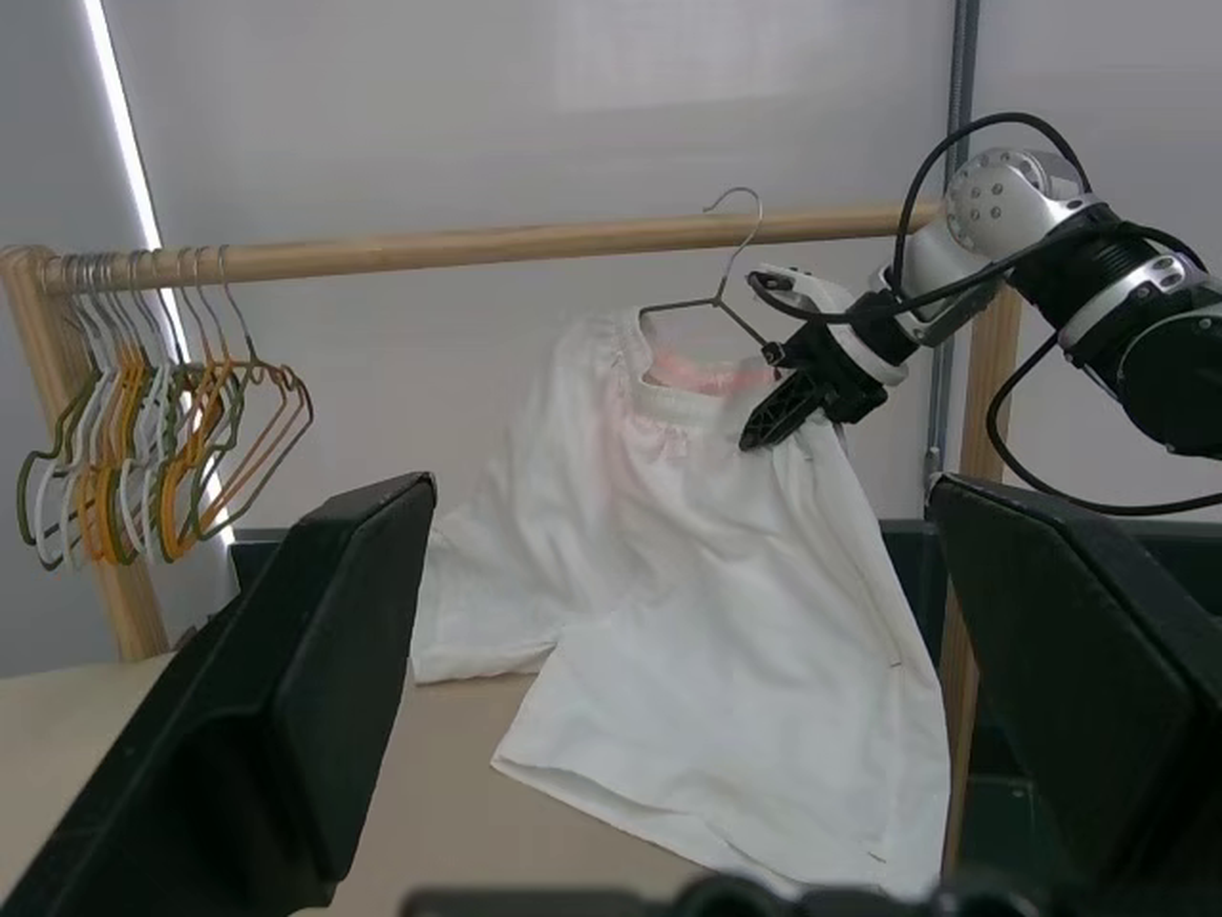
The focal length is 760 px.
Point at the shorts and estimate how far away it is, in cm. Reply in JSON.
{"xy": [669, 572], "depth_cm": 58.0}
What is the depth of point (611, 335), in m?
0.601
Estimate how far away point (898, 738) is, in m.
0.460
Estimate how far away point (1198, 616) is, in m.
0.066
